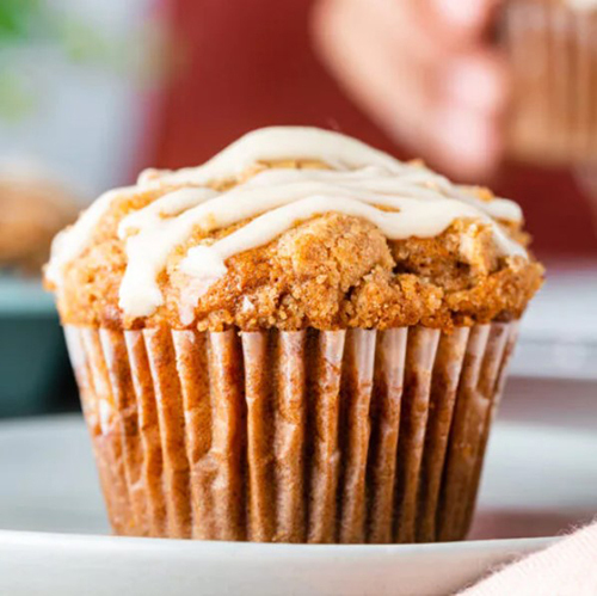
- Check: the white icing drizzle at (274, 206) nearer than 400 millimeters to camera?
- Yep
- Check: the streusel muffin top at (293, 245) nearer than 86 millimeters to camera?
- Nope
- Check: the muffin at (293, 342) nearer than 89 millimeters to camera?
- Nope
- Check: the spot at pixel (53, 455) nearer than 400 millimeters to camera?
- Yep
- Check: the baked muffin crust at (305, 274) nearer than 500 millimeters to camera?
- Yep
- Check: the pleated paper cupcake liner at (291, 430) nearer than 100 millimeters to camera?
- Nope
